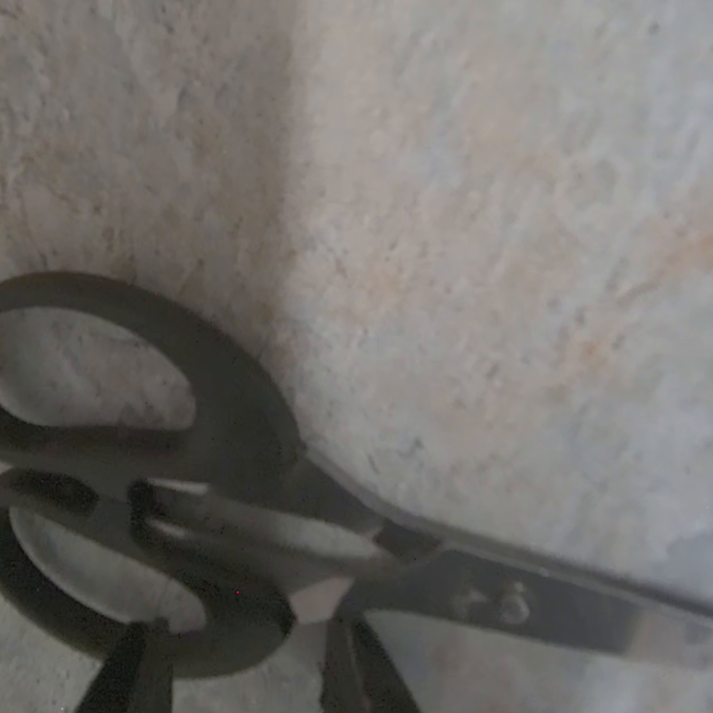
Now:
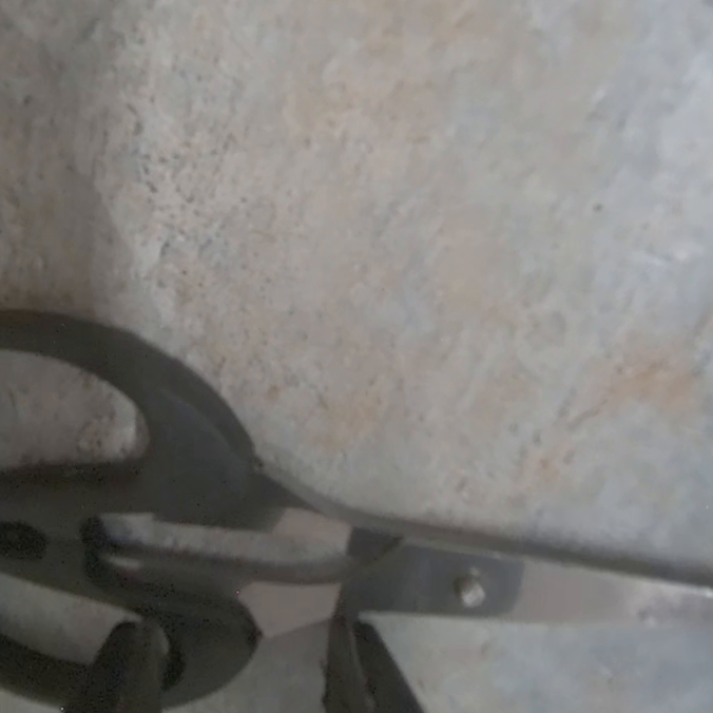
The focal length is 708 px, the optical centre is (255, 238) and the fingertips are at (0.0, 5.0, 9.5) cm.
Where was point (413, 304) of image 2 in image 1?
[438, 153]
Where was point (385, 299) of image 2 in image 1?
[407, 148]
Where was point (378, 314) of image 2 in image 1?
[399, 167]
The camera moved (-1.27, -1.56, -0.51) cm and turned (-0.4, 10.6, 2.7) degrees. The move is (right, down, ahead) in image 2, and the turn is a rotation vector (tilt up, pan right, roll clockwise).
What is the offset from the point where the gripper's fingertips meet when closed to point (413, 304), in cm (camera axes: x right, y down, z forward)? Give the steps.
Same point in image 1: (438, 153)
Lens distortion: small
Without the rotation = (438, 153) rotated by (0.4, -10.6, -2.7) degrees = (299, 145)
Disparity in y = 145 - 304 = -159 px
Pixels from centre = 145 - 238 = -93 px
Depth = (focal length * move down - pixels from centre * move ahead) / disparity = (708 * (-1.56) - (-93) * (-0.51)) / (-159) = (-1104.48 - 47.43) / (-159) = -1151.91 / (-159) = 7.2 cm
Right of the camera = (x - centre x) * depth / focal length = (413 - 255) * 7.2 / 708 = 1.6 cm
Down from the camera = (y - centre y) * depth / focal length = (304 - 238) * 7.2 / 708 = 0.7 cm
From the fingertips = (right, down, depth) - fingertips = (1.6, 0.7, 7.2) - (0.0, 5.0, 9.5) = (1.6, -4.3, -2.3) cm
Is that point where the fingertips would close? no
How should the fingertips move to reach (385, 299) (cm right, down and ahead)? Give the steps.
Same point in image 1: (407, 148)
Lens distortion: small
Without the rotation = (407, 148) rotated by (0.4, -10.6, -2.7) degrees = (269, 141)
Disparity in y = 141 - 299 = -158 px
Pixels from centre = 141 - 238 = -97 px
Depth = (focal length * move down - pixels from centre * move ahead) / disparity = (708 * (-1.56) - (-97) * (-0.51)) / (-158) = (-1104.48 - 49.47) / (-158) = -1153.95 / (-158) = 7.3 cm
Right of the camera = (x - centre x) * depth / focal length = (385 - 255) * 7.3 / 708 = 1.3 cm
Down from the camera = (y - centre y) * depth / focal length = (299 - 238) * 7.3 / 708 = 0.6 cm
From the fingertips = (right, down, depth) - fingertips = (1.3, 0.6, 7.3) - (0.0, 5.0, 9.5) = (1.3, -4.4, -2.2) cm
Is that point where the fingertips would close? no
